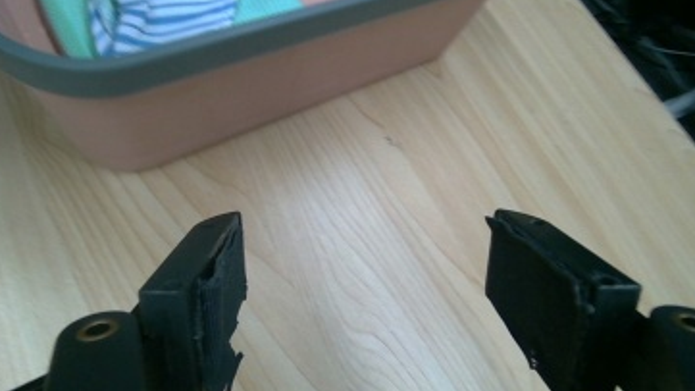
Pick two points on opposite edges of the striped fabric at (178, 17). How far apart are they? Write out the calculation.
Actual size: about 7.1 cm
Opposite edges: (91, 17), (233, 17)
Apparent size = 233 - 91 = 142 px
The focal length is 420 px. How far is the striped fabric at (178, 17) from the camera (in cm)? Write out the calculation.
Distance = focal length * actual size / apparent size = 420 * 7.1 / 142 = 21.0 cm
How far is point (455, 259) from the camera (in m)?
0.238
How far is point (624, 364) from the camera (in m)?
0.068
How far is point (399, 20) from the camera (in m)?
0.204
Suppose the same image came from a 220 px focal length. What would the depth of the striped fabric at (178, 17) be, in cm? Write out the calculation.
Distance = focal length * actual size / apparent size = 220 * 7.1 / 142 = 11.0 cm
